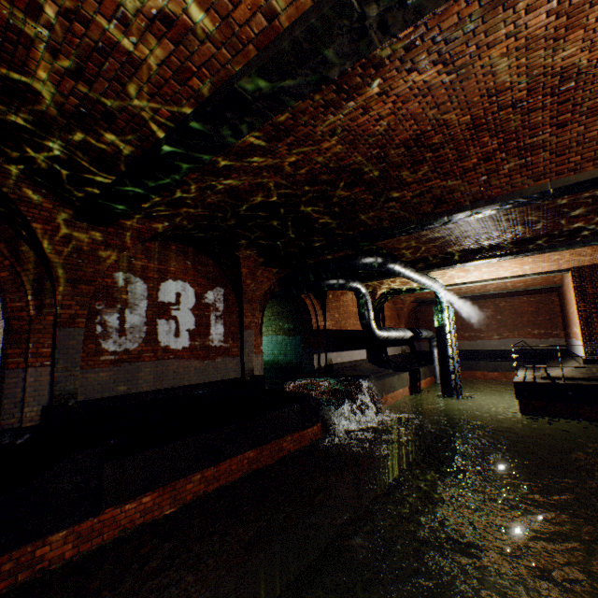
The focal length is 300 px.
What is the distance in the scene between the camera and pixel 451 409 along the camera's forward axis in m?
14.6

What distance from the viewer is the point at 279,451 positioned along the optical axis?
786 centimetres

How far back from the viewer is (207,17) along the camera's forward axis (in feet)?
8.33

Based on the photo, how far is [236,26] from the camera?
8.46 feet

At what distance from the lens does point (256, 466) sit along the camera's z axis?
719 centimetres

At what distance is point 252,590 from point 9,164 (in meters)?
9.50

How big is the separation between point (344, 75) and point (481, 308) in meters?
24.2

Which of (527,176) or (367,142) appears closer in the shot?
(367,142)

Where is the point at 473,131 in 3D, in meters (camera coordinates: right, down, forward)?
(2.58, -2.48, 4.43)

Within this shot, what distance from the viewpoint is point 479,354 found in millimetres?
22391

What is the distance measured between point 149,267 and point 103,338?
83.7 inches

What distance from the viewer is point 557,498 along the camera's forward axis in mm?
10469

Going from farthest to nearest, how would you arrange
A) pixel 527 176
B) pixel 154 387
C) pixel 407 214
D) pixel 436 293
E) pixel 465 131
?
pixel 436 293 → pixel 154 387 → pixel 407 214 → pixel 527 176 → pixel 465 131

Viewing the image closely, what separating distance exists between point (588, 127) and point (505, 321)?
2121 centimetres

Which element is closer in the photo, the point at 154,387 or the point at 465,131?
the point at 465,131

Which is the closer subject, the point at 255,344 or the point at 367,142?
the point at 367,142

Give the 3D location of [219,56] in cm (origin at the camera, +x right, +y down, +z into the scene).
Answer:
(-76, -229, 283)

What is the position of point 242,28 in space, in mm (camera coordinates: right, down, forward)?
(-490, -2343, 2590)

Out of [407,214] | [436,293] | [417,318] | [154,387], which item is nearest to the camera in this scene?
[407,214]

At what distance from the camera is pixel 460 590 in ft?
27.5

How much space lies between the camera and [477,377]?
20.8 metres

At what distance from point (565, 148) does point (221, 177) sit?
18.0 feet

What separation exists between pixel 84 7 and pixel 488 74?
162 inches
